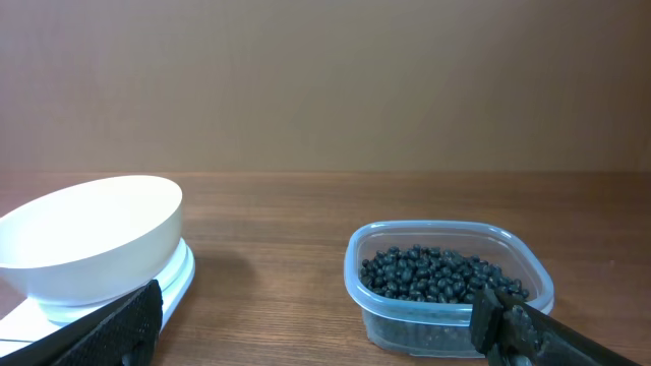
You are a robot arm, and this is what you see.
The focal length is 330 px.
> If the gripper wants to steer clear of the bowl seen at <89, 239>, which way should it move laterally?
right
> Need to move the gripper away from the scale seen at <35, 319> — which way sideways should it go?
right
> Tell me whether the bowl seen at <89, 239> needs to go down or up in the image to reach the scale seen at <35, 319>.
down
